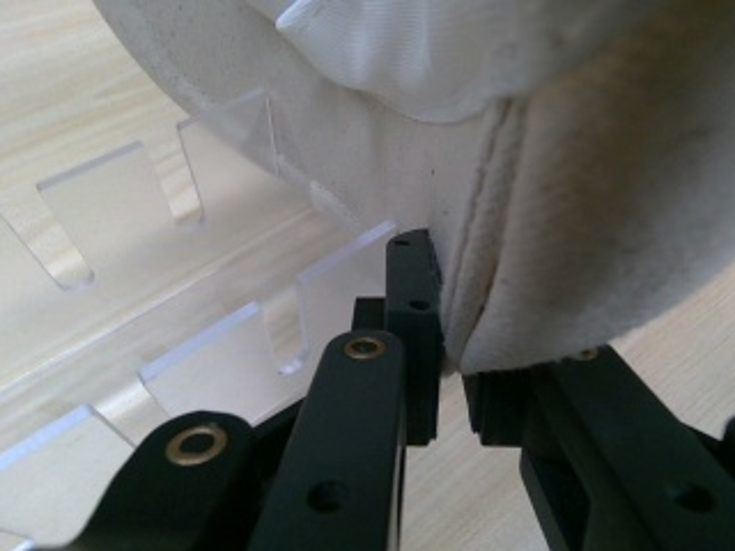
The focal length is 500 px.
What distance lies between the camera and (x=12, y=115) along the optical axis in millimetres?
240

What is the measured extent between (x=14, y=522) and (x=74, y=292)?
0.07 m

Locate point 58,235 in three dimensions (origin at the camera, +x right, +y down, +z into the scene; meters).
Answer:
(-0.121, -0.016, 0.207)

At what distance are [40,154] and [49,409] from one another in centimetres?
11.8

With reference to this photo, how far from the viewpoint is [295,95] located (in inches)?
5.86

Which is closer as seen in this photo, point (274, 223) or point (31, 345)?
point (31, 345)

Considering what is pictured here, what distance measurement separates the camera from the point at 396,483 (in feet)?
0.19

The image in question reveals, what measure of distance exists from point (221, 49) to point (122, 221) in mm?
59

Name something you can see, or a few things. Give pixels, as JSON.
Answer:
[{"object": "clear plastic rack", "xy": [97, 288]}]

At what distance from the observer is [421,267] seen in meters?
0.10

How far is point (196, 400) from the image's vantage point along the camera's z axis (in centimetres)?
12.6

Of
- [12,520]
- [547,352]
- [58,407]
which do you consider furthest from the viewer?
[58,407]

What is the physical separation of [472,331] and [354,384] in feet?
0.07

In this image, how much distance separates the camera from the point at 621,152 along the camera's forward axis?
4.9cm

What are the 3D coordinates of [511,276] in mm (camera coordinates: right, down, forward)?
(20, 0, 67)

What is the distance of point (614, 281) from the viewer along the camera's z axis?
0.06m

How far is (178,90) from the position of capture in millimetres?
165
